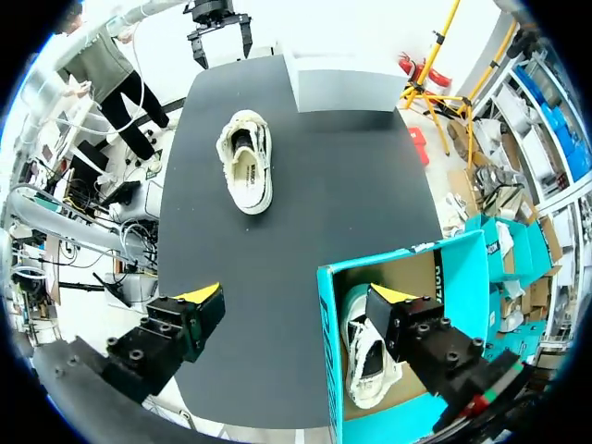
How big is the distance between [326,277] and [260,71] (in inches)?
26.85

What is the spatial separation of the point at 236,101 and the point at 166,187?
322 mm

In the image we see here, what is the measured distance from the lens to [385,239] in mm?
376

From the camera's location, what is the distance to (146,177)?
1276 mm

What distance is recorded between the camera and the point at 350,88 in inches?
15.32

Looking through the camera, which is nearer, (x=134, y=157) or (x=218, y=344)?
(x=218, y=344)

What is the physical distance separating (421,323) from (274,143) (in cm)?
45.3

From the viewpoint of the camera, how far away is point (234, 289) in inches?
13.99

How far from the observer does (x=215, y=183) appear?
416 mm

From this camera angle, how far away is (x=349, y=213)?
39.2cm

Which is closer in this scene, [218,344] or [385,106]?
[218,344]

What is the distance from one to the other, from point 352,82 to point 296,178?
0.281 m

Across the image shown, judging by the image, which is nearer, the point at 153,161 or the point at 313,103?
the point at 313,103

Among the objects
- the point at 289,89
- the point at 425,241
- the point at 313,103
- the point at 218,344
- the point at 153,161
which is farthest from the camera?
the point at 153,161

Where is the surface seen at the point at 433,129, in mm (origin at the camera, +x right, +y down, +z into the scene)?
(1332, -891, 1405)

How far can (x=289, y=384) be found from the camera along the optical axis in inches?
11.68

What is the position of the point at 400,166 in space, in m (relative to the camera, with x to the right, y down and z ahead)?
(0.257, -0.132, 0.421)

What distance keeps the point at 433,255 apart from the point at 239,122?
0.518m

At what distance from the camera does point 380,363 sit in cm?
24.5

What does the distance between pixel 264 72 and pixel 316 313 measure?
0.728 metres

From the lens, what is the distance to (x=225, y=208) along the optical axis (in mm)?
399

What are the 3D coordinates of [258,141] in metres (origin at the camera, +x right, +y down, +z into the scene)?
(-0.077, -0.158, 0.363)

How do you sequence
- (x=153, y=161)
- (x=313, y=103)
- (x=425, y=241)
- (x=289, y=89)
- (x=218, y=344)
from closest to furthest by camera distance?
1. (x=218, y=344)
2. (x=425, y=241)
3. (x=313, y=103)
4. (x=289, y=89)
5. (x=153, y=161)
